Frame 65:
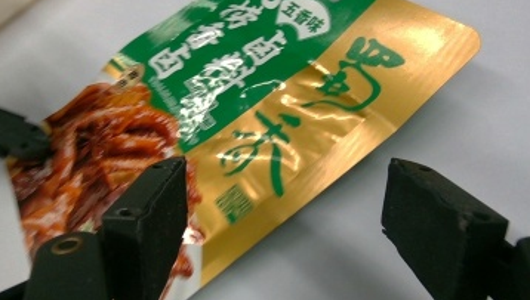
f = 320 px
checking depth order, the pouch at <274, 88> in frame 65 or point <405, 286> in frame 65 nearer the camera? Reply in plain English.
Point <405, 286> in frame 65 is closer to the camera.
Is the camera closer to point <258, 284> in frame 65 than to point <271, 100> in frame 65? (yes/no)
yes
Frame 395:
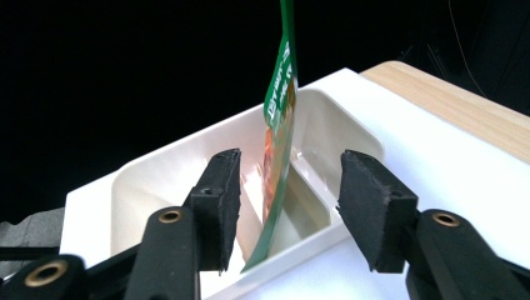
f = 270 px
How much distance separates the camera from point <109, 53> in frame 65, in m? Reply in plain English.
Point <109, 53> in frame 65 sits about 0.232 m away.
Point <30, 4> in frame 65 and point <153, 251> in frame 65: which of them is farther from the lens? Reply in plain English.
Point <30, 4> in frame 65 is further.
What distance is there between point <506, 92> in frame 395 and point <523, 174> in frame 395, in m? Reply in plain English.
Around 1.119 m.
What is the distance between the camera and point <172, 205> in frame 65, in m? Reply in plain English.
0.082 m or so.
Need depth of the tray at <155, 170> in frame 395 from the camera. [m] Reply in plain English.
The camera is 0.288 m from the tray at <155, 170> in frame 395.
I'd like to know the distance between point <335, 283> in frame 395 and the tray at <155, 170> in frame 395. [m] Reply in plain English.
Just about 0.208 m.
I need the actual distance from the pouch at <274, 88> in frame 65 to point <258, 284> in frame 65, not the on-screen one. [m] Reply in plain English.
Roughly 0.099 m.
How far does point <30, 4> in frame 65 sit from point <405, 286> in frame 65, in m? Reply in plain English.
~0.360 m
